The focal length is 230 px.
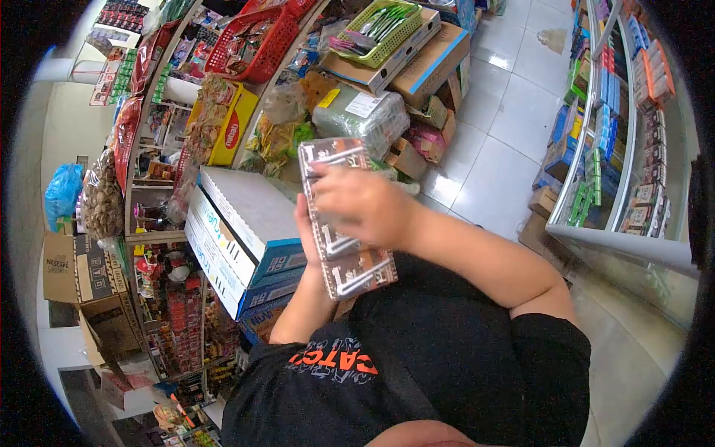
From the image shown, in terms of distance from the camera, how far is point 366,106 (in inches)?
28.57

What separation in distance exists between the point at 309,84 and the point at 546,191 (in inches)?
46.83

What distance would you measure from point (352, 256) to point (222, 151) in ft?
2.016

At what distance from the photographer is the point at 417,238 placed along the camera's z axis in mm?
252

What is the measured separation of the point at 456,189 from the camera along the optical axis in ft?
4.283

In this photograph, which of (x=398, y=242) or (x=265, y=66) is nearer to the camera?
(x=398, y=242)

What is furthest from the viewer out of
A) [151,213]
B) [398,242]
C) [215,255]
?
[151,213]

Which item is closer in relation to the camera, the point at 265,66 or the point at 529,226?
the point at 265,66

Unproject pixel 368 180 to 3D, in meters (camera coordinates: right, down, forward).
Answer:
(0.009, -0.031, 0.223)

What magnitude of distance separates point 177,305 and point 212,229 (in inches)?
27.26

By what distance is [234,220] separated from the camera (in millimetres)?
488

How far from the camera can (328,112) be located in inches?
30.25

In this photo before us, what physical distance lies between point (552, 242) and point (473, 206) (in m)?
0.553

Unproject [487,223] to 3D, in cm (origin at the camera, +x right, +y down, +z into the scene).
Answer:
(76.0, 6.4, 120.1)

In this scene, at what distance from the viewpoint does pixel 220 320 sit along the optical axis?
1.295 metres

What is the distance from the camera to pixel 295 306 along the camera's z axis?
0.326 m

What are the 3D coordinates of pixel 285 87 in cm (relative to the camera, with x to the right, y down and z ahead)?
(-33.1, -56.3, 88.0)

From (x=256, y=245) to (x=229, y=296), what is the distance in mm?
187

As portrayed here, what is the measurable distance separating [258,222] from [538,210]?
1.146 m

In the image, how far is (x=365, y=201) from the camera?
214mm

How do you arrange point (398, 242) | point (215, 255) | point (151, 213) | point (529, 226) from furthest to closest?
point (529, 226) > point (151, 213) > point (215, 255) > point (398, 242)

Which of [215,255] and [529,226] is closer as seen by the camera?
[215,255]

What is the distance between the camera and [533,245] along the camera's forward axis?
1018mm
